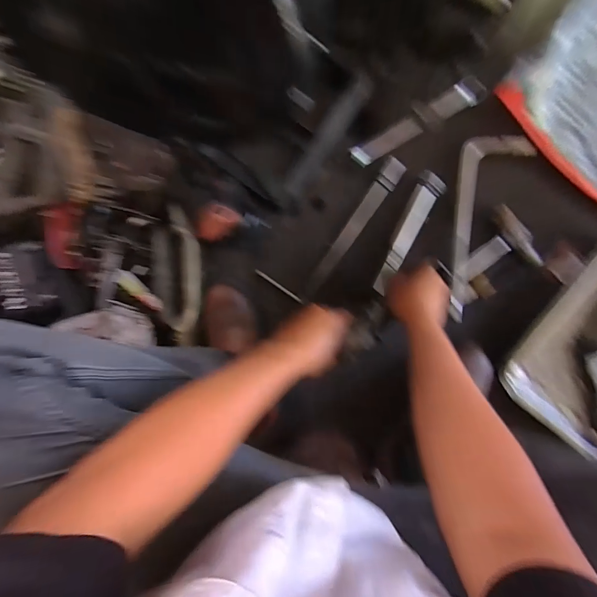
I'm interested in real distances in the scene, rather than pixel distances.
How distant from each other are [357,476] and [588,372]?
0.449 m

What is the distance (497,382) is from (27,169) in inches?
36.69

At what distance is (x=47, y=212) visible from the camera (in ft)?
1.999

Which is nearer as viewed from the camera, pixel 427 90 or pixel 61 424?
pixel 61 424

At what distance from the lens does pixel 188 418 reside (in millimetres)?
292

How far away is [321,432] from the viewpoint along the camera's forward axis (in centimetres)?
61.6

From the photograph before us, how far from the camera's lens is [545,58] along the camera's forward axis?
54.5 cm

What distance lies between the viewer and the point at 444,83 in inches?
23.19

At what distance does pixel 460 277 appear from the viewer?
0.582 metres

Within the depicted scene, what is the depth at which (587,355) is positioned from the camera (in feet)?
1.955

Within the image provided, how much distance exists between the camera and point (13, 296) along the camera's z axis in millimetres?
564

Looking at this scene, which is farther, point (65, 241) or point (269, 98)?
point (65, 241)

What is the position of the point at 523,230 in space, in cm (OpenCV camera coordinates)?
(38.3, -11.6, 57.6)

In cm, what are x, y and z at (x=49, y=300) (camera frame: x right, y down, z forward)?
(-42.5, 0.4, 57.7)

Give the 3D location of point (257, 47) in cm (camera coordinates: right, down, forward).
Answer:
(-6.3, -38.8, 52.2)

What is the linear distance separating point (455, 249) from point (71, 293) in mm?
678

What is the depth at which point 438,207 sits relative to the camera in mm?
592

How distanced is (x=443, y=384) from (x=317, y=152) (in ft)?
1.454

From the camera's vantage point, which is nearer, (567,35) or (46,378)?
(46,378)

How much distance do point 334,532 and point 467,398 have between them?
19.4 cm

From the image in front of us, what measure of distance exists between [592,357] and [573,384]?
0.183 ft
